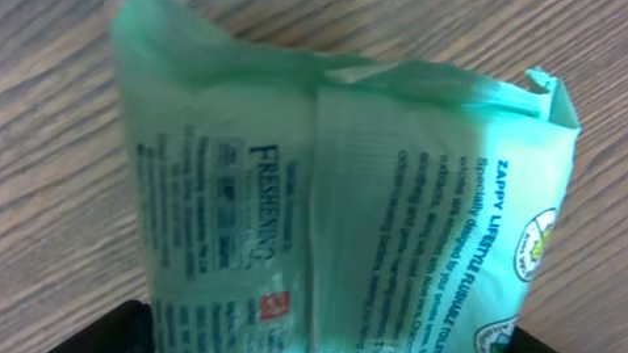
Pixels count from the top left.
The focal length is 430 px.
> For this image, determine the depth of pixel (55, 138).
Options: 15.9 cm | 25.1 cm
15.9 cm
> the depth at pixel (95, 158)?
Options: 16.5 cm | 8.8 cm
16.5 cm
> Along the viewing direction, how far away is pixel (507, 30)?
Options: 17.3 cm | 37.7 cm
17.3 cm
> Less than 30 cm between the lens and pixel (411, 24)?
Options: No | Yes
Yes
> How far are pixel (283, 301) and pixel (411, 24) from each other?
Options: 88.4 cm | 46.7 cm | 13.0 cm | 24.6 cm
13.0 cm
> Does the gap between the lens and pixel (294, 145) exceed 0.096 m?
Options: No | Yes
No
